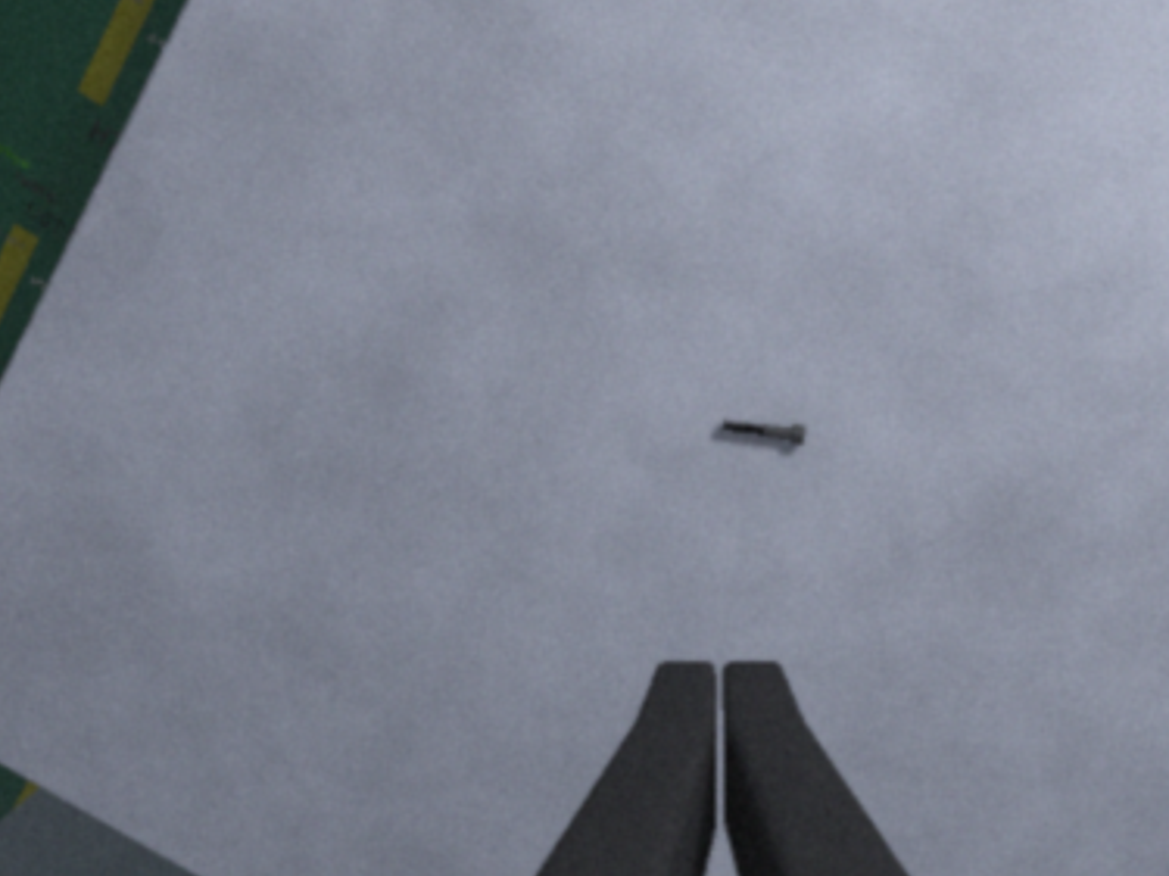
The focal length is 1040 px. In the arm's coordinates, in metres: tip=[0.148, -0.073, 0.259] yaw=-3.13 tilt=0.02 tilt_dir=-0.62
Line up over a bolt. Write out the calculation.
Bolt: at (768, 431)
Going straight down, the gripper lands at: (726, 450)
Error right in the image ≈ 0.013 m
Error up in the image ≈ 0.007 m
Image right, in the arm's axes = (cos(yaw), sin(yaw)) = (cos(-3.13), sin(-3.13)) = (-1.000, -0.012)
Image up, in the arm's axes = (-sin(yaw), cos(yaw)) = (0.012, -1.000)
Move = error right × image right + error up × image up = 0.013 × (-1.000, -0.012) + 0.007 × (0.012, -1.000) = (-0.013, -0.007) m
New position = tip + move = (0.148, -0.073) + (-0.013, -0.007) = (0.135, -0.080) m
Length of the move = √((-0.013)² + (-0.007)²) = 0.015 m
Already lined up (within 0.02 m)? 0.015 < 0.02, so yes
